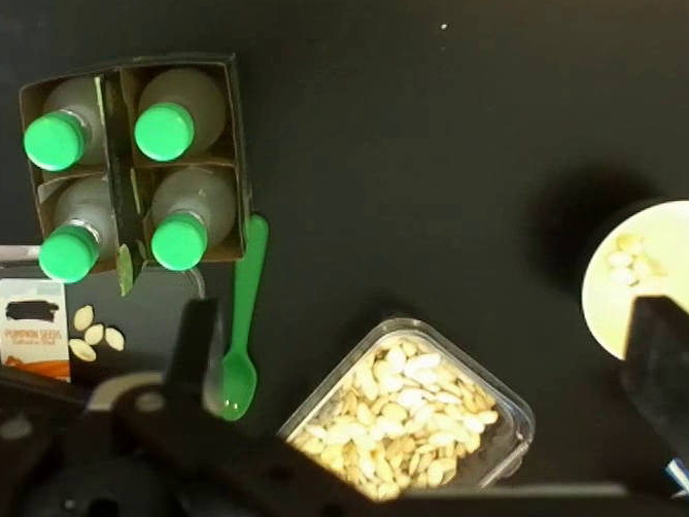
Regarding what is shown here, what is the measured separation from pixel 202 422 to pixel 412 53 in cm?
42.9

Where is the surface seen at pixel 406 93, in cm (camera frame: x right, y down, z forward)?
(4.1, -11.2, 51.0)

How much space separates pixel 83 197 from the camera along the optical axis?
1.331 feet

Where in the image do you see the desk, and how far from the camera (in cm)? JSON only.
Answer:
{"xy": [405, 146], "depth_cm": 52.2}

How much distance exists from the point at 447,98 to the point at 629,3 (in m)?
0.129

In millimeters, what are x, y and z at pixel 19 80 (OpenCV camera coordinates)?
(-218, -119, 488)

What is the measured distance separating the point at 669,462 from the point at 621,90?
29.6cm

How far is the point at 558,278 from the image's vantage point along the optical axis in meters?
0.562

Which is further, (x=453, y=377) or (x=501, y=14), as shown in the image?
(x=453, y=377)

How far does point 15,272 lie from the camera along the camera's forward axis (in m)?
0.529

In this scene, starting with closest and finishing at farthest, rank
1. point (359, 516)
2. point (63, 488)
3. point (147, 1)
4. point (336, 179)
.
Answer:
1. point (359, 516)
2. point (63, 488)
3. point (147, 1)
4. point (336, 179)

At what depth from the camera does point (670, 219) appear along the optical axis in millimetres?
516

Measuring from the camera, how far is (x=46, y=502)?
0.101m

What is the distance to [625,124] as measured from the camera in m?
0.527

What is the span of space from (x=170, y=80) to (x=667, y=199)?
356 millimetres

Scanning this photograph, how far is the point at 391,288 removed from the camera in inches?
21.91

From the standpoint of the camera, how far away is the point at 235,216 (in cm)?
42.9

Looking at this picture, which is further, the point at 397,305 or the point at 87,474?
the point at 397,305
